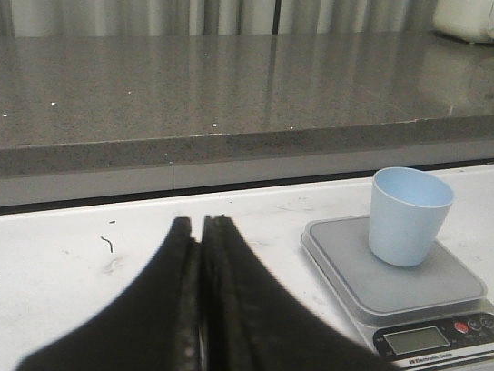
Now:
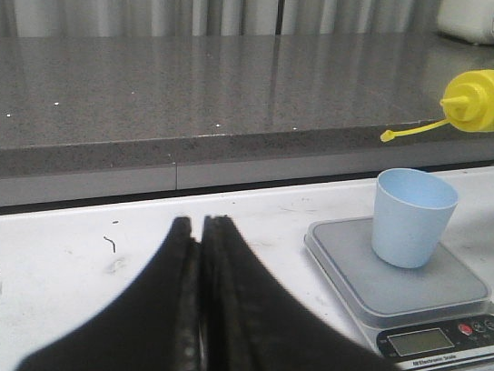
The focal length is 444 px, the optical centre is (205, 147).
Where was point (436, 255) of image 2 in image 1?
[432, 254]
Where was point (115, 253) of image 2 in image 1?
[113, 253]
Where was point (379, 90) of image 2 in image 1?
[375, 89]
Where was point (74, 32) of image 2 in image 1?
[71, 32]
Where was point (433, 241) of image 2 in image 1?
[429, 239]
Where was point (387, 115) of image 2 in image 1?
[383, 114]
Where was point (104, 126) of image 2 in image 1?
[101, 126]
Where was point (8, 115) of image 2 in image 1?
[5, 115]
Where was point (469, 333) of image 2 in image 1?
[465, 331]
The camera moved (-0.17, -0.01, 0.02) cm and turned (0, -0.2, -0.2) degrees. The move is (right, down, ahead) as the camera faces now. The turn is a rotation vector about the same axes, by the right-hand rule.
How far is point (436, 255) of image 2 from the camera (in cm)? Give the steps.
In image 1: (432, 254)
Lens distortion: small
Without the rotation = (432, 254) rotated by (0, 0.2, 0.2) degrees = (434, 255)
Parallax in x = 434 − 436 = -2 px, too small to triangulate
Estimated depth ≈ 48.6 cm
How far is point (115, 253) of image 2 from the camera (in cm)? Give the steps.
In image 1: (113, 253)
Lens distortion: small
Without the rotation = (113, 253) rotated by (0, 0.2, 0.2) degrees = (114, 253)
Parallax in x = 114 − 115 = -1 px, too small to triangulate
Estimated depth ≈ 53.0 cm
